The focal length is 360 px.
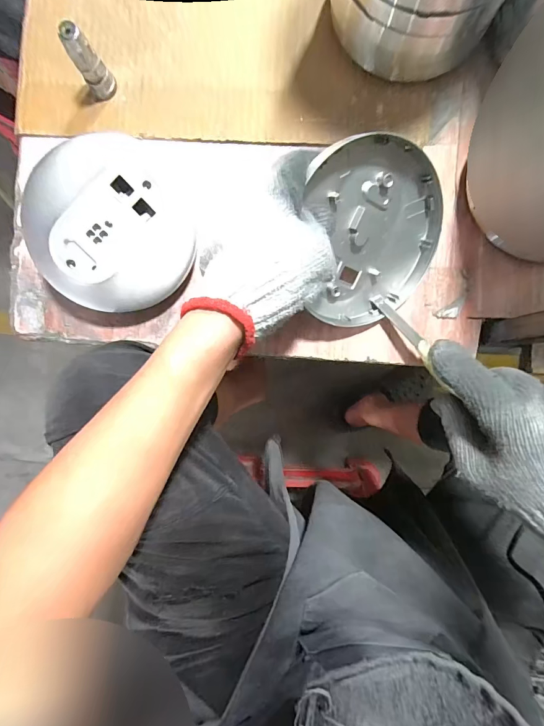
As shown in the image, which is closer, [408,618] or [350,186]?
[350,186]

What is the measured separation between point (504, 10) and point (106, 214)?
1.195 ft

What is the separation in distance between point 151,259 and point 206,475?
187 millimetres

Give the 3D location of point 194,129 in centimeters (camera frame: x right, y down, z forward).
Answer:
(-7.1, -21.3, 33.6)

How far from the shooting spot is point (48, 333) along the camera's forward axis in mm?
337

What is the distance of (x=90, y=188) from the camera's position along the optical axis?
0.950ft

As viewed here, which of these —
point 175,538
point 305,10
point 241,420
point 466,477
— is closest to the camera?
point 466,477

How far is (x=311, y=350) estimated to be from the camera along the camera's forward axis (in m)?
0.33

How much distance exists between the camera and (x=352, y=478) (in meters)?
0.82

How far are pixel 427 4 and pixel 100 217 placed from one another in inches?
11.59

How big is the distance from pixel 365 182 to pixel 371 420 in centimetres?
68.2

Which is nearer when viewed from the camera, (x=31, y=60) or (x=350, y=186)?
(x=350, y=186)

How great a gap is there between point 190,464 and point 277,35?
15.11 inches

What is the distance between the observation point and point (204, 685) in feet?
1.06

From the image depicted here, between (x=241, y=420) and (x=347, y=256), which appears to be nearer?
(x=347, y=256)

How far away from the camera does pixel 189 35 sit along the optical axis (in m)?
0.34

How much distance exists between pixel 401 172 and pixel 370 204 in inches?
1.43

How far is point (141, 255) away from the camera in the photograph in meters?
0.30

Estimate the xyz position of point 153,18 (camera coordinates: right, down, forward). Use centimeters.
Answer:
(-10.7, -31.2, 33.6)

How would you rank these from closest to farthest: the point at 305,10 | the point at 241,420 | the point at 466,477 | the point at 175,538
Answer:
the point at 466,477, the point at 175,538, the point at 305,10, the point at 241,420

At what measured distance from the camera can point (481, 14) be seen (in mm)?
288

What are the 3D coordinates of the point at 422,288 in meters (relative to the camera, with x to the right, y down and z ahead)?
(0.135, -0.066, 0.331)

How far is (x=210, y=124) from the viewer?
0.34 metres
